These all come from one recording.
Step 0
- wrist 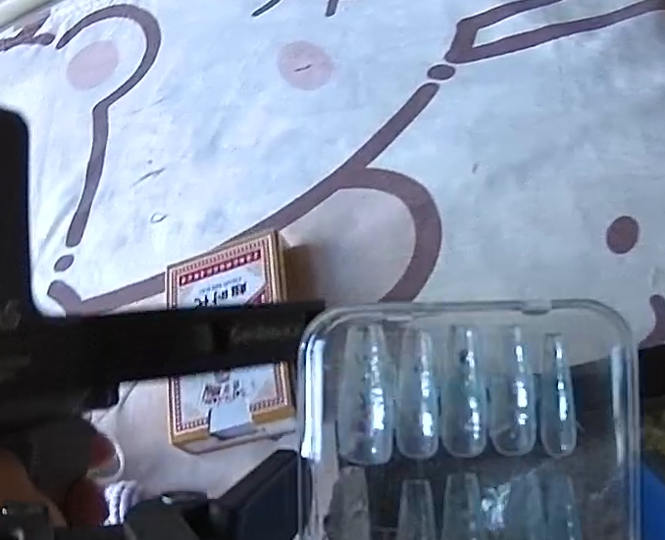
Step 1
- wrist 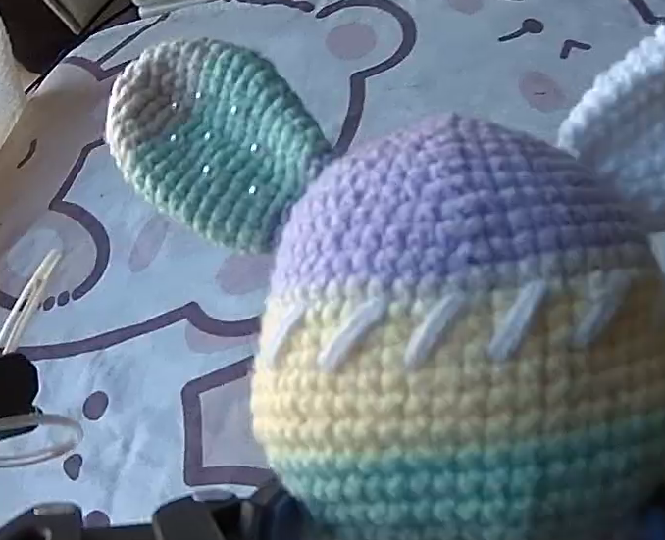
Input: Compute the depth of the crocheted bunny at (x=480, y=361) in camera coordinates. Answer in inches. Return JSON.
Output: {"result_in": 3.4}
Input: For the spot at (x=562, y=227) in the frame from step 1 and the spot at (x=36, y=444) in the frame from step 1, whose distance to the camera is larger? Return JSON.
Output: {"result": "spot at (x=36, y=444) in the frame from step 1"}
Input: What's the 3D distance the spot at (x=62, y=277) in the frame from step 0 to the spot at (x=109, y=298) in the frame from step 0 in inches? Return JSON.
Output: {"result_in": 1.4}
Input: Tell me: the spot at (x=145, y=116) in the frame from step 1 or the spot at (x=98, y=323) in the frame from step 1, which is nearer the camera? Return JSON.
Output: {"result": "spot at (x=145, y=116) in the frame from step 1"}
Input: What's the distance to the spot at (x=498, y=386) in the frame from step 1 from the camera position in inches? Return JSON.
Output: {"result_in": 3.3}
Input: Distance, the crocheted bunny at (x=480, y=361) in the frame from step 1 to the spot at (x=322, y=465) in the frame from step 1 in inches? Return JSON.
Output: {"result_in": 1.0}
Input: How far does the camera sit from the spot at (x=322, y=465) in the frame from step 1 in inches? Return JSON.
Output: {"result_in": 3.7}
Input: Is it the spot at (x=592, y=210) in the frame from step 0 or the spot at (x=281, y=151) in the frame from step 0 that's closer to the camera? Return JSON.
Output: {"result": "spot at (x=592, y=210) in the frame from step 0"}
